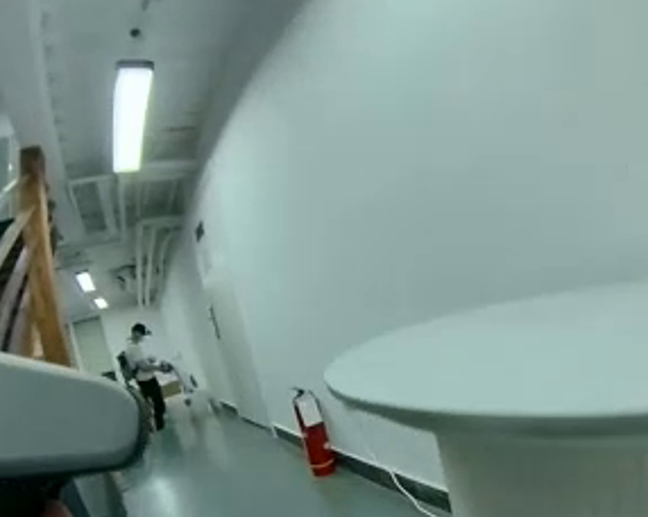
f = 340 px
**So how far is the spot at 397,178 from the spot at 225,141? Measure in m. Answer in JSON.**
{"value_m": 1.78}

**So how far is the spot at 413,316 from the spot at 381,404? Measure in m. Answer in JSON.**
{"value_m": 0.93}

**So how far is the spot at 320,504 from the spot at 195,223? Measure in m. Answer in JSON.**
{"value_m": 2.84}

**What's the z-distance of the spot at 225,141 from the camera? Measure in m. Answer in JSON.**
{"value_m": 2.49}

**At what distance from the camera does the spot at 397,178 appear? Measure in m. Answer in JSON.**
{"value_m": 1.05}

